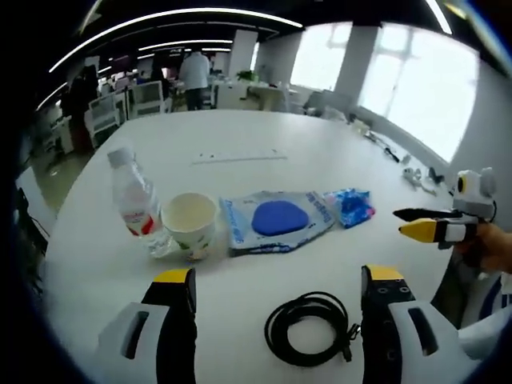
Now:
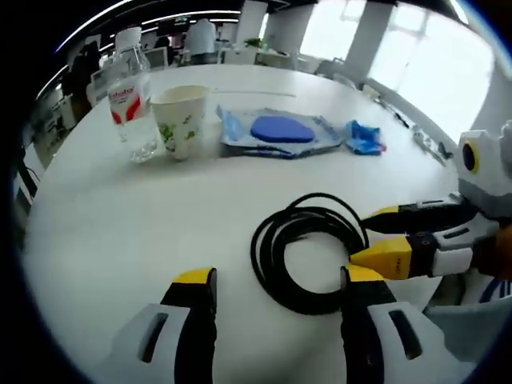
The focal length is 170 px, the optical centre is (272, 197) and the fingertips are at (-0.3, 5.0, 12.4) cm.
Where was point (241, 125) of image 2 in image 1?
[243, 218]
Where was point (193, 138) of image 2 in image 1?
[206, 247]
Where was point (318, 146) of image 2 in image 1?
[312, 233]
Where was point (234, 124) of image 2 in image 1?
[237, 218]
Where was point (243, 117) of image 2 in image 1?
[244, 206]
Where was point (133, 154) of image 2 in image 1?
[148, 247]
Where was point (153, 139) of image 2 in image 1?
[167, 239]
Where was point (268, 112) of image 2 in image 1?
[265, 196]
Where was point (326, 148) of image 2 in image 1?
[320, 233]
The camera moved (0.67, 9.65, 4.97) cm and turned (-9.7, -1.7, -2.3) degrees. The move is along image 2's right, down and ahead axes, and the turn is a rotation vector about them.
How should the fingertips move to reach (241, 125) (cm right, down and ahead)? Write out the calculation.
Same point in image 1: (243, 218)
Lens distortion: too large to triangulate
Depth by eye ≈ 24.4 cm
Right of the camera ≈ -4.9 cm
Down from the camera ≈ -11.2 cm
Offset = (right, down, depth) - fingertips = (-4.9, -11.2, 24.4) - (-0.3, 5.0, 12.4) = (-4.6, -16.2, 12.0) cm
Is that point where the fingertips would close? no
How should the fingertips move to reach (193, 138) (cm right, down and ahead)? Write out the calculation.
Same point in image 1: (206, 247)
Lens distortion: too large to triangulate
Depth by eye ≈ 17.4 cm
Right of the camera ≈ -9.3 cm
Down from the camera ≈ -7.0 cm
Offset = (right, down, depth) - fingertips = (-9.3, -7.0, 17.4) - (-0.3, 5.0, 12.4) = (-9.0, -12.0, 5.0) cm
Is that point where the fingertips would close? no
